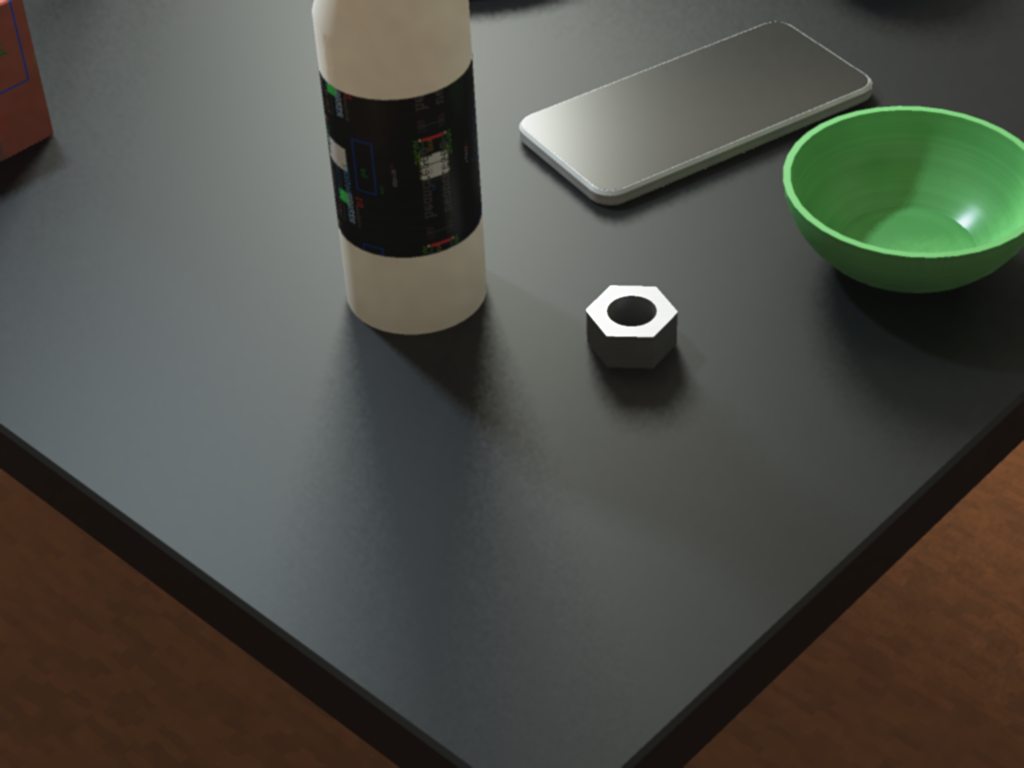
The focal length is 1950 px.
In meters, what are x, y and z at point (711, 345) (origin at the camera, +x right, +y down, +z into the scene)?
(0.082, -0.016, 0.801)

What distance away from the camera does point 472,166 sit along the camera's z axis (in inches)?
30.79

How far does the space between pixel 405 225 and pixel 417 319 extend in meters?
0.05

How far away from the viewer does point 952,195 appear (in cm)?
85.6

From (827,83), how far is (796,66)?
0.068ft

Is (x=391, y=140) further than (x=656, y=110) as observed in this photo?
No

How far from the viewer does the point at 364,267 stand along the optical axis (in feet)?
2.62

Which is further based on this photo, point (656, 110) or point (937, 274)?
point (656, 110)

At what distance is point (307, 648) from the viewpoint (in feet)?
2.25

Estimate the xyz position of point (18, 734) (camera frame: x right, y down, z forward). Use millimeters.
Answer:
(-429, 304, 1698)

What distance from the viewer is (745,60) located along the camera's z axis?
950mm

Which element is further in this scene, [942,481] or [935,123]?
[935,123]

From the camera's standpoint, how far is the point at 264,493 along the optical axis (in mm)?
746

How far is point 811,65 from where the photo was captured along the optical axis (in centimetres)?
94.4

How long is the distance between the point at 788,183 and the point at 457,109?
5.95 inches

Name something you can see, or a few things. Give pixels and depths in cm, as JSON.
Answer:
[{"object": "bowl", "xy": [909, 196], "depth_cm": 86.2}, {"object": "nut", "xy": [631, 327], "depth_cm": 78.5}]

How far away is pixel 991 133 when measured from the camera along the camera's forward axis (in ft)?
2.76

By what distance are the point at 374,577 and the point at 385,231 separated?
0.489 ft
